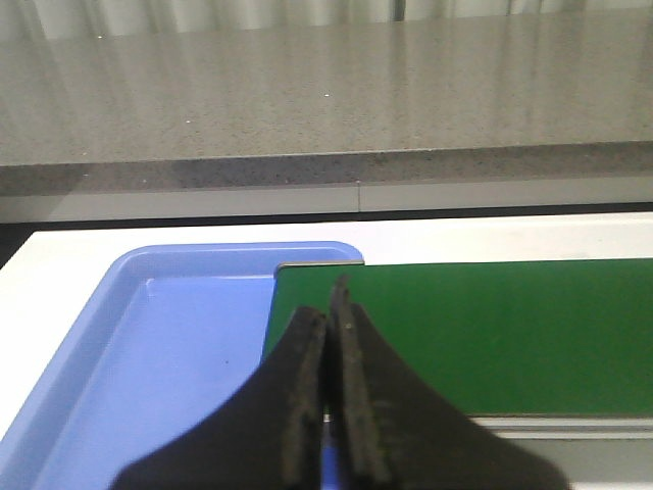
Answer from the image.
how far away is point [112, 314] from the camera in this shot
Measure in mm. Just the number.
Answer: 477
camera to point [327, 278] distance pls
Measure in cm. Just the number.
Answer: 42.1
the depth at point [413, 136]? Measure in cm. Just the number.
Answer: 58.5
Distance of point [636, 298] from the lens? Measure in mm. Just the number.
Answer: 384
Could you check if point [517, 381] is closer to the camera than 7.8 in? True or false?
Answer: False.
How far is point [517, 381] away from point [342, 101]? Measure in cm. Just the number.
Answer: 46.3
